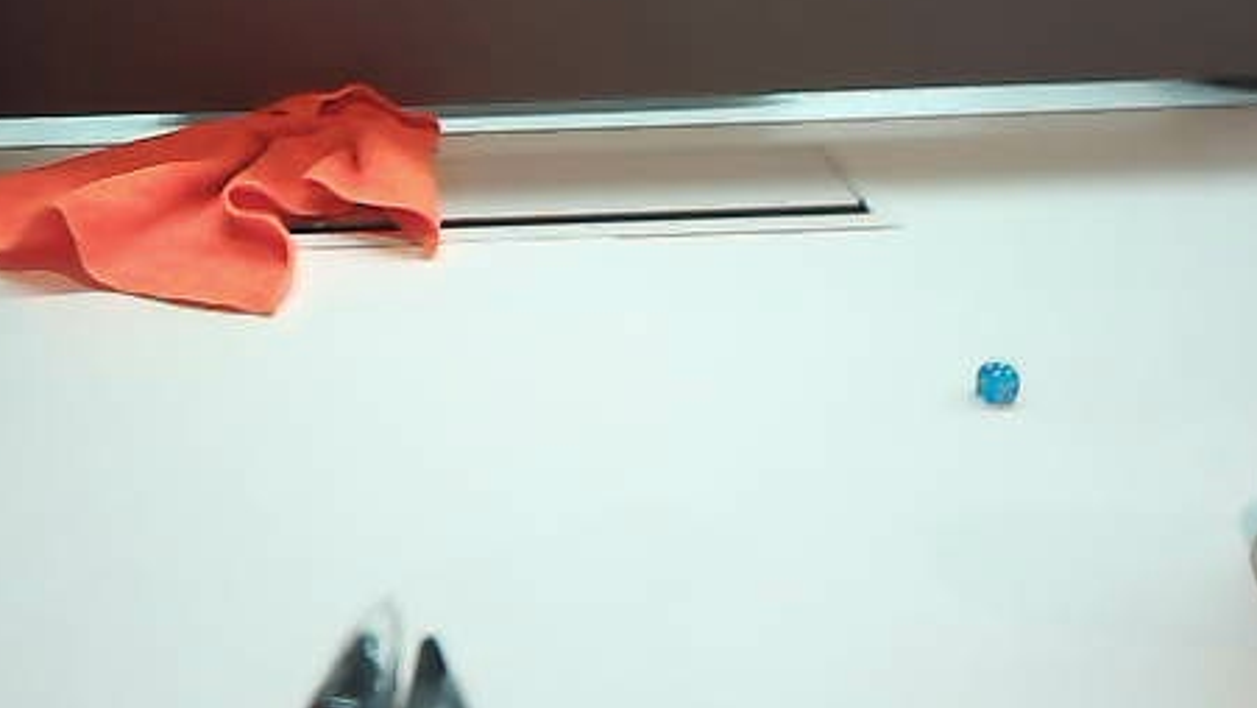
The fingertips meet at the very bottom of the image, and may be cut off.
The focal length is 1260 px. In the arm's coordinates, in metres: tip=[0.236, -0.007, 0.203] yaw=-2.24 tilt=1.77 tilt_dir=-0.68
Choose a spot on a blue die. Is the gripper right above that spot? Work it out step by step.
Blue die: at (996, 386)
Going straight down, the gripper lands: below the image
Gap right in the image ≈ 0.174 m
Gap up in the image ≈ 0.343 m
Image right, in the arm's axes = (cos(yaw), sin(yaw)) = (cos(-2.24), sin(-2.24)) = (-0.620, -0.784)
Image up, in the arm's axes = (-sin(yaw), cos(yaw)) = (0.784, -0.620)
Move = gap right × image right + gap up × image up = 0.174 × (-0.620, -0.784) + 0.343 × (0.784, -0.620) = (0.161, -0.349) m
Target = tip + move = (0.236, -0.007) + (0.161, -0.349) = (0.397, -0.356) m
Length of the move = √(0.161² + (-0.349)²) = 0.384 m
Lined up (within 0.02 m)? 0.384 ≥ 0.02, so no
